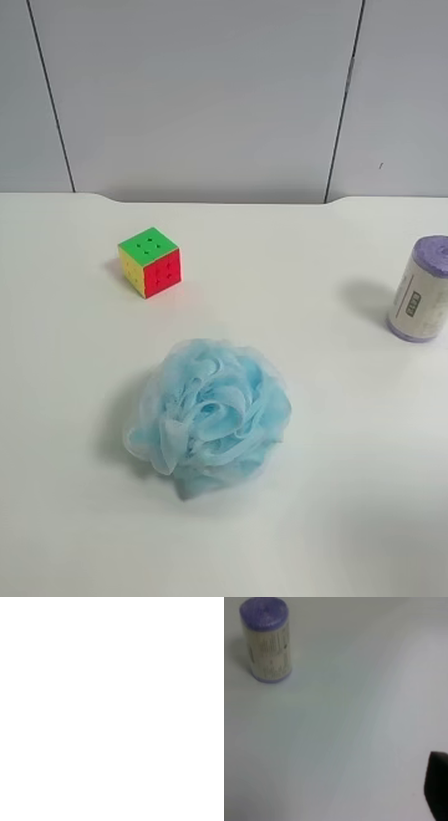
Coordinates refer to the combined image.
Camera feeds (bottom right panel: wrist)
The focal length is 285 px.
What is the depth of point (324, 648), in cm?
50.2
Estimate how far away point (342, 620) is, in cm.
54.3
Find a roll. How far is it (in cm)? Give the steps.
Pixel: (267, 640)
Edges: (246, 640), (289, 638)
Size in pixels = sqrt((289 - 246)^2 + (640 - 638)^2) = 43 px
Actual size: about 5.8 cm
Distance = focal length * actual size / size in pixels = 285 * 5.8 / 43 = 38.4 cm
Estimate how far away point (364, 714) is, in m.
0.431
